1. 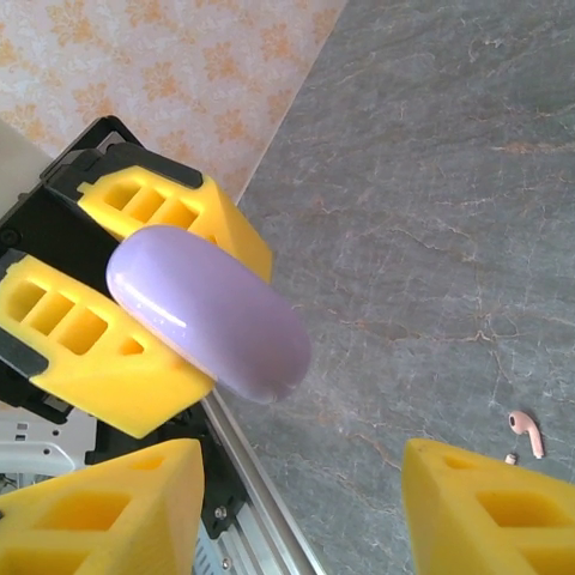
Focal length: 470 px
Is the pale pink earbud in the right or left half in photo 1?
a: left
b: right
b
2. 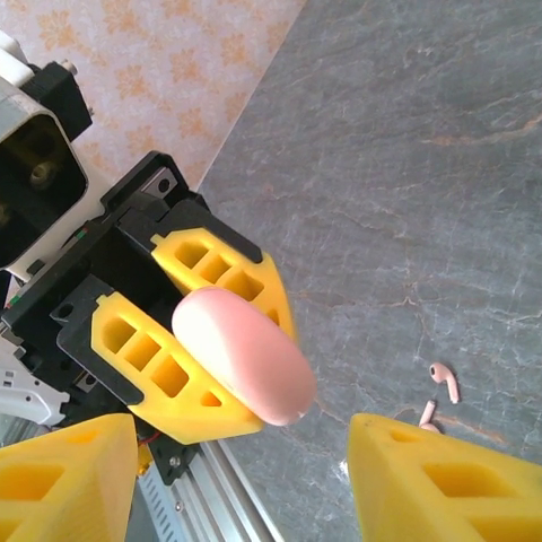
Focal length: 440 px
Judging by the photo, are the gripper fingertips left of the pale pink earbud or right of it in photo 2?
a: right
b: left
b
